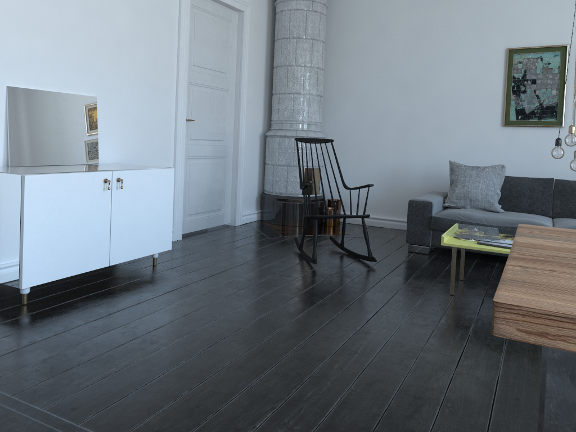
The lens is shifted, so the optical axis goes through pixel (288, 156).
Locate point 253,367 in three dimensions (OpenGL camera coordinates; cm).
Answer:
(-15, -90, -213)

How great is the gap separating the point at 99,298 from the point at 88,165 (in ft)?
12.3

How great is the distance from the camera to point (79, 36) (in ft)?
11.6

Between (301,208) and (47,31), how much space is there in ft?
10.6

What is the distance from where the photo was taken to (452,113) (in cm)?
544

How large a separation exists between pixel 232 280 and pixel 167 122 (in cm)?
171

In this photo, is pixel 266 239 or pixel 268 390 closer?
pixel 268 390

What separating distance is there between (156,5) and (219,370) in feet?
10.4

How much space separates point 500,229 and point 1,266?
9.34 meters

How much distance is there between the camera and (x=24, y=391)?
6.06 feet

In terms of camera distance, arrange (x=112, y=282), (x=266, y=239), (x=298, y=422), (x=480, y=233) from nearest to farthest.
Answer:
(x=298, y=422)
(x=112, y=282)
(x=266, y=239)
(x=480, y=233)

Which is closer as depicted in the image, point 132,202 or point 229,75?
point 132,202

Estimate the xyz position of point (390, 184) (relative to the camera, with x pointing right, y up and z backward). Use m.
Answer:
(1.19, -0.32, -5.76)

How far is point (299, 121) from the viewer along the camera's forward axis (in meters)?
5.65

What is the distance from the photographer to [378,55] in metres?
5.81

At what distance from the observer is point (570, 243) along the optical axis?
1443mm

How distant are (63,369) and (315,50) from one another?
4.38 m

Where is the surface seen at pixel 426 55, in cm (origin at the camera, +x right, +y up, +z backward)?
(155, 114, -556)

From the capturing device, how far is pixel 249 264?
3838 millimetres

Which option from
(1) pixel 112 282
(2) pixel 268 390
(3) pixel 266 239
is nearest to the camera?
(2) pixel 268 390

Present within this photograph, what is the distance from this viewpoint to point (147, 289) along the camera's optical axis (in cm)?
312

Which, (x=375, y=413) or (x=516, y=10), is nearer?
(x=375, y=413)

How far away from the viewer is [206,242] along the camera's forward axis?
458 centimetres
